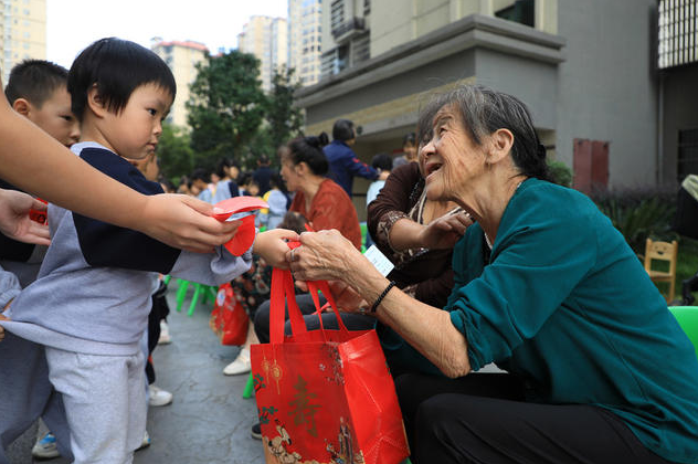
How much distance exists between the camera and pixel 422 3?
38.1 ft

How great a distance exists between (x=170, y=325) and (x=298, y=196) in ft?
7.13

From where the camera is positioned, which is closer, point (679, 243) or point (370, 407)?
point (370, 407)

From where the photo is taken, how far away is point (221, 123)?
2278 cm

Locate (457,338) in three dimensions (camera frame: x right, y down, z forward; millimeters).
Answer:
(252, 247, 1088)

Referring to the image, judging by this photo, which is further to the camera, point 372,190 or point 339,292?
point 372,190

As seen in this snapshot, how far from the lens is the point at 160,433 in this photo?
2.48 meters

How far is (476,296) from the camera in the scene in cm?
108

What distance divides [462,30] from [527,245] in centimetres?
786

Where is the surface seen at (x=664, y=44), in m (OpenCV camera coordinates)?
(7.08, -4.20, 10.53)

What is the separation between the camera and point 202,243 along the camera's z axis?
1.06m

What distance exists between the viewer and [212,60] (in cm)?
2297

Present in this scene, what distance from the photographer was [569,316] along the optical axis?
3.79 feet

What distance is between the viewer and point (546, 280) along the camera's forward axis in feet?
3.50

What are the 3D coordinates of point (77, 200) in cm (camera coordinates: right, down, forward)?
(-52, -6, 90)

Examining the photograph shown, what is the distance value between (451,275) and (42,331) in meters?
1.42

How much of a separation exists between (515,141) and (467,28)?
24.4 feet

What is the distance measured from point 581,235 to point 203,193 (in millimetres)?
7159

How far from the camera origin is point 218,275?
124cm

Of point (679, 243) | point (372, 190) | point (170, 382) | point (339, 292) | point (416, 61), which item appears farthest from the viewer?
point (416, 61)

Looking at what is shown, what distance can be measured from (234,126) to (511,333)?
23.2m

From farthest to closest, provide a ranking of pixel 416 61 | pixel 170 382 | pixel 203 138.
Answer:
pixel 203 138 > pixel 416 61 > pixel 170 382
